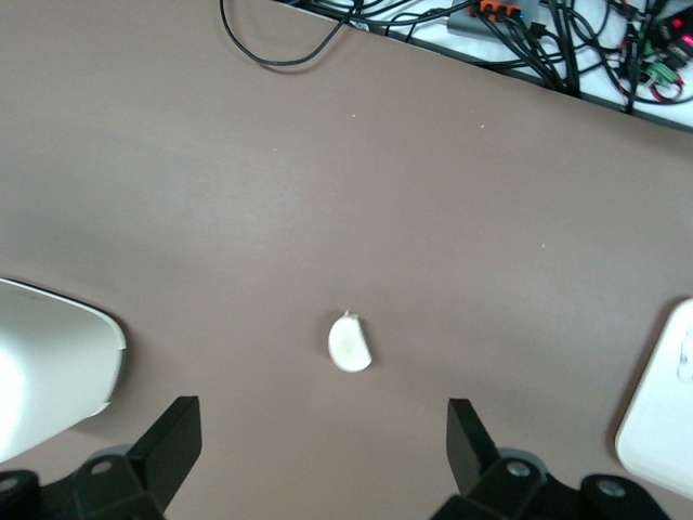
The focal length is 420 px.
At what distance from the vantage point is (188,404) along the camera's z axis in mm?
141

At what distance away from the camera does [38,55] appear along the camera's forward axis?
1.726ft

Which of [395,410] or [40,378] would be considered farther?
[395,410]

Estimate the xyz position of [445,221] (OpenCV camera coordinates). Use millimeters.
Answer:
(116, -52, 509)

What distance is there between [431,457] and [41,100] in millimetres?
664

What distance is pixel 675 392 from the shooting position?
49.3 cm

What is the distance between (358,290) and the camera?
0.516 m

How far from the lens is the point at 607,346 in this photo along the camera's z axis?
19.84 inches

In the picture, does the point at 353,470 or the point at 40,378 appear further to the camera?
the point at 353,470

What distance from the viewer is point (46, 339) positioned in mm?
414

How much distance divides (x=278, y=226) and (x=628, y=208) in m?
0.423

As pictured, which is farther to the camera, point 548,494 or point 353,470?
point 353,470

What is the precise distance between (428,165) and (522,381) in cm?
28.8

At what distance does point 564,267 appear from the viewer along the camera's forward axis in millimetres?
504

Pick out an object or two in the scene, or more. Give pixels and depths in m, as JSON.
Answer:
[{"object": "cream rabbit tray", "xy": [661, 423], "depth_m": 0.495}]

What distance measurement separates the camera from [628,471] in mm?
506

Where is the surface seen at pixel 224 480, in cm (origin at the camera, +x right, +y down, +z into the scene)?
(-15.8, 27.3, 52.7)

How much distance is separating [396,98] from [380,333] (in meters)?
0.287
